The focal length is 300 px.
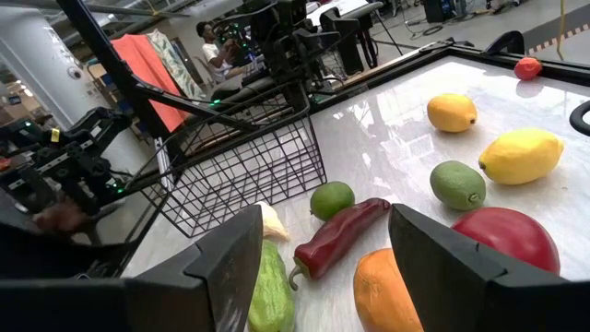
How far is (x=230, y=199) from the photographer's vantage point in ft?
1.74

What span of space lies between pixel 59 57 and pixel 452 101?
4.30 m

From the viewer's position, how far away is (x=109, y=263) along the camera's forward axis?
0.51 metres

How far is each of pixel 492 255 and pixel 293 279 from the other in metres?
0.27

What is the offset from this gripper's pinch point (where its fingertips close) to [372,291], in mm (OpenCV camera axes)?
(39, 63, 87)

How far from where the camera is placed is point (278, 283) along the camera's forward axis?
0.27m

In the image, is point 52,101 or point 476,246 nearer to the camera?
point 476,246

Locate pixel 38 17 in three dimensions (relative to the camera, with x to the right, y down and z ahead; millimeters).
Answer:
(-2823, -1634, 3208)

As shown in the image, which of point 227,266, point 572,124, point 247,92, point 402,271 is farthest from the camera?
point 247,92

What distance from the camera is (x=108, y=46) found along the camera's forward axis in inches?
24.72

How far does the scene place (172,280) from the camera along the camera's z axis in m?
0.06

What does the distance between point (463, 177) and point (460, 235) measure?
0.23m

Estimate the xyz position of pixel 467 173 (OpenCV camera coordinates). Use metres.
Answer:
(0.162, 0.006, 0.284)

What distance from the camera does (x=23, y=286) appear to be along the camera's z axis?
0.04 m

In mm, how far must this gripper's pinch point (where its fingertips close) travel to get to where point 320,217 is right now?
251

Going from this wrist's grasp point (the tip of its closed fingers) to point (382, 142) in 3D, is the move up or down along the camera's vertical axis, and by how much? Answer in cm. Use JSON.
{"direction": "up", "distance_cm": 5.9}

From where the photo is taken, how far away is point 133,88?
679mm

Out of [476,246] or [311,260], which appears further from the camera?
[311,260]

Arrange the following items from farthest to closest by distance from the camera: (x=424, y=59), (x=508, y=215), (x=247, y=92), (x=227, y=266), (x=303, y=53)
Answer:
1. (x=247, y=92)
2. (x=424, y=59)
3. (x=303, y=53)
4. (x=508, y=215)
5. (x=227, y=266)

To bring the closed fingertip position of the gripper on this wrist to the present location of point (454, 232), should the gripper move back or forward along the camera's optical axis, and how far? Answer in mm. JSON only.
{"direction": "back", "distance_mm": 29}

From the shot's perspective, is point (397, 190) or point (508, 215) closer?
point (508, 215)

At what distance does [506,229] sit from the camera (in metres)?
0.19

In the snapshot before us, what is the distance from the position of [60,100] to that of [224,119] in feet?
12.34

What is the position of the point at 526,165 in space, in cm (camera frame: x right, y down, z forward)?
(21.1, -0.2, 27.3)

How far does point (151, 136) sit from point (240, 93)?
0.38 metres

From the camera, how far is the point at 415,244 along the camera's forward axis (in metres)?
0.09

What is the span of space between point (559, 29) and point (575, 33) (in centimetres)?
18.2
